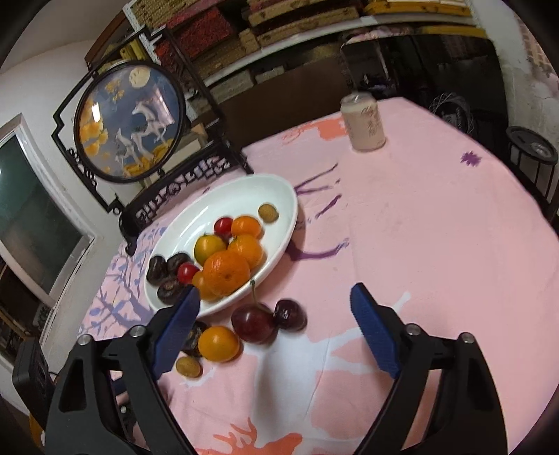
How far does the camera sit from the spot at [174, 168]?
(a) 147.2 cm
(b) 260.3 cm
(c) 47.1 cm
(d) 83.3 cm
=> (c) 47.1 cm
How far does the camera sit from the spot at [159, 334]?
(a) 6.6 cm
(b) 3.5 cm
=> (a) 6.6 cm
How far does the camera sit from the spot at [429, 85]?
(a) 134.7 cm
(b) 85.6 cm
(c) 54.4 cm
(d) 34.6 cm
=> (a) 134.7 cm
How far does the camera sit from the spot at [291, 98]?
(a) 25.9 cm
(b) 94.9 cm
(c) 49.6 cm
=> (b) 94.9 cm
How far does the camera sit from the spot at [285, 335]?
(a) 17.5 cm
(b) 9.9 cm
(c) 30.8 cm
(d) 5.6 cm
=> (a) 17.5 cm
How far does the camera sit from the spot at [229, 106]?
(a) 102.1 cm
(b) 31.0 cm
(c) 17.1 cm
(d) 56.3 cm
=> (a) 102.1 cm
